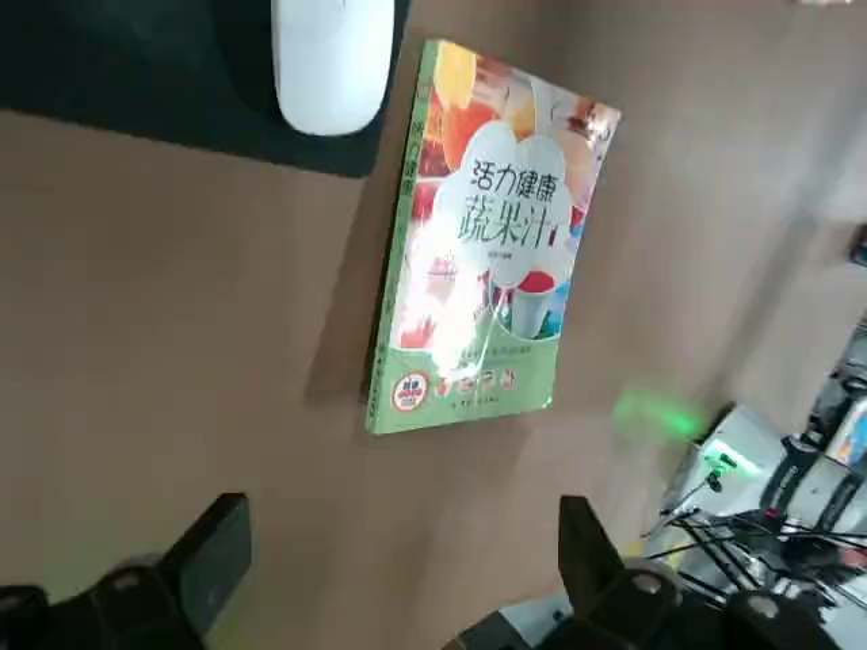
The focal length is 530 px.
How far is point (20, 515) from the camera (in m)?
0.261
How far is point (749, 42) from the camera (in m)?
0.489
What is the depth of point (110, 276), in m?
0.242
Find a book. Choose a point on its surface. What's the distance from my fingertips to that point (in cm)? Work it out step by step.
Where the fingertips would meet: pixel (408, 503), depth ~ 15.6 cm
Book: pixel (507, 148), depth ~ 34.2 cm
Forward = object depth - fingertip depth = 34.2 - 15.6 = 18.6 cm
Right of the fingertips ~ 5.5 cm
Down from the fingertips ~ -17.1 cm
Total distance = sqrt(forward**2 + right**2 + down**2) = sqrt(18.6**2 + 5.5**2 + (-17.1)**2) = 25.9 cm
